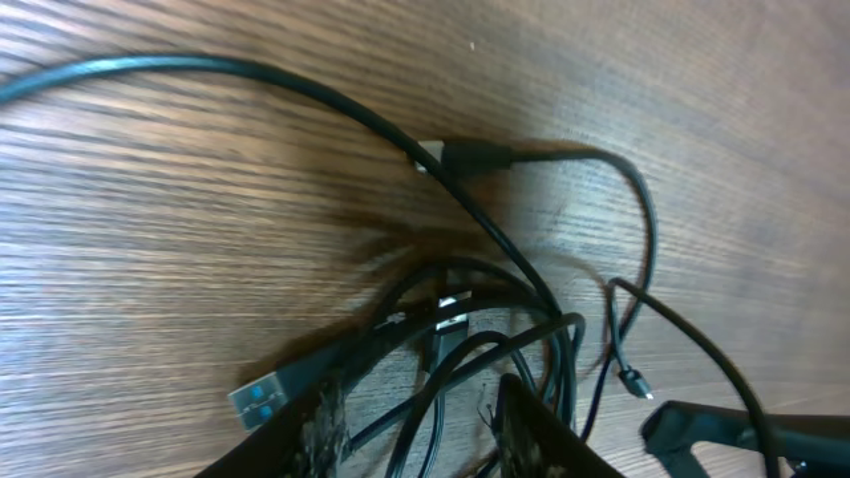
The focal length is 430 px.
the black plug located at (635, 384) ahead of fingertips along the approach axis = 9 cm
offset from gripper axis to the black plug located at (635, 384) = right by 10 cm, down by 9 cm
